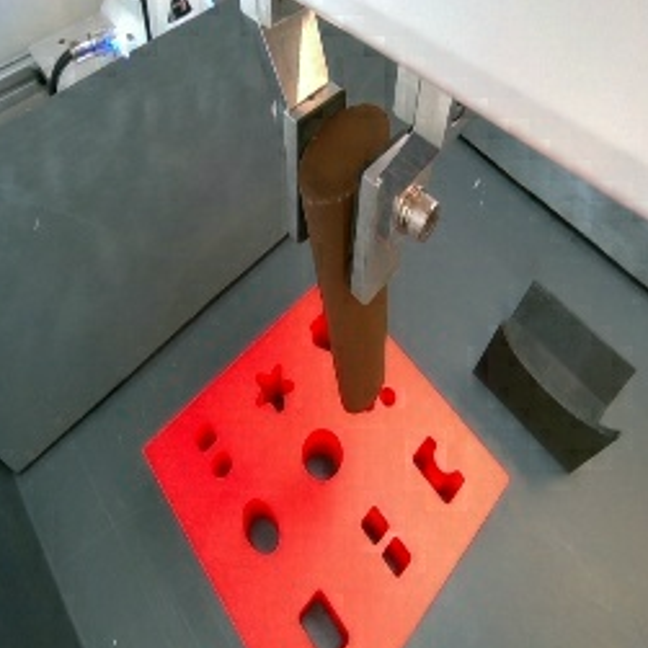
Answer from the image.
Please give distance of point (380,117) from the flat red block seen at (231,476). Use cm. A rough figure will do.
Around 28 cm, point to point.

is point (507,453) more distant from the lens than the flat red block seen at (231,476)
Yes.

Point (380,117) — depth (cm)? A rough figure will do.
Looks like 13 cm.

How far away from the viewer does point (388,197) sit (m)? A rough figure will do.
Somewhere near 0.11 m.

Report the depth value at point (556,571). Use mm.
Somewhere near 369 mm.

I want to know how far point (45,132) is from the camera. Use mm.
About 369 mm from the camera.

